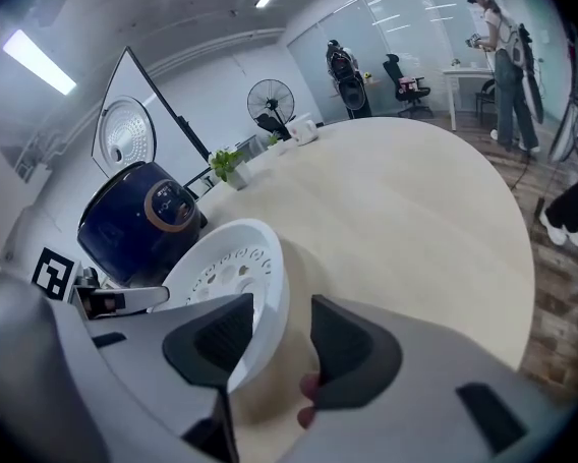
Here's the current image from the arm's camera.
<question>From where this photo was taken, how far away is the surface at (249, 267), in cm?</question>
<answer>about 16.8 cm</answer>
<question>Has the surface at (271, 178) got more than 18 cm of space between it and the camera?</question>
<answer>yes</answer>
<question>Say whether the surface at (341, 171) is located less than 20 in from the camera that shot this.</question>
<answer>yes</answer>
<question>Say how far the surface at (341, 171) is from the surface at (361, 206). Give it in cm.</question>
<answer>about 11.0 cm</answer>
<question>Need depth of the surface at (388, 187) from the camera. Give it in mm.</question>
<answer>about 179 mm</answer>
